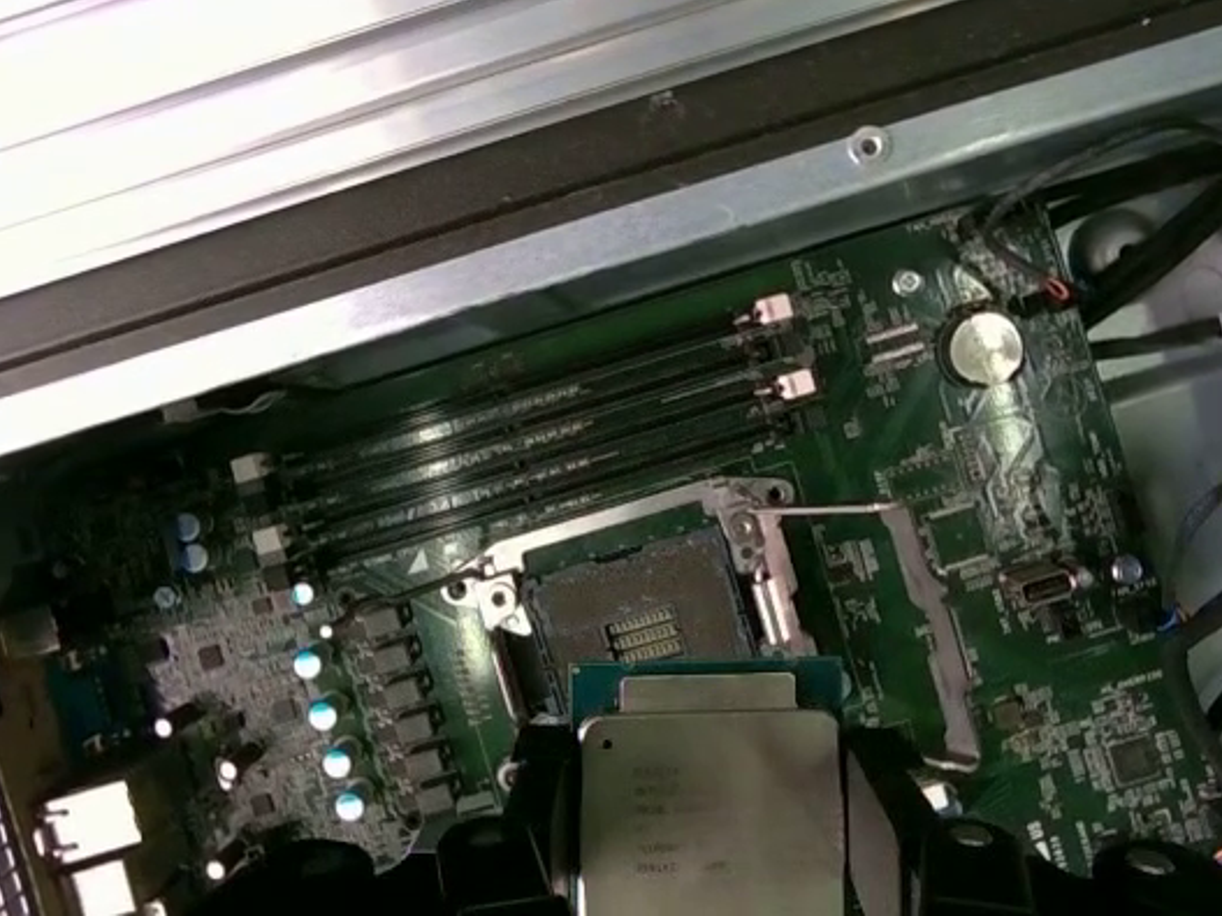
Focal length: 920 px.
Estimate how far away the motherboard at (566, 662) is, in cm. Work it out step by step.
Physical size ≈ 27.8 cm
Edges: (189, 763), (1135, 512)
Size in the image = √((1135 − 189)² + (763 − 512)²) = 979 px
Depth = focal length × physical size ÷ size in the image = 920 × 27.8 ÷ 979 = 26.1 cm
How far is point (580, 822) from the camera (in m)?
0.137
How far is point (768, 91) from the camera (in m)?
0.110
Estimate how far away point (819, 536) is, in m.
0.257
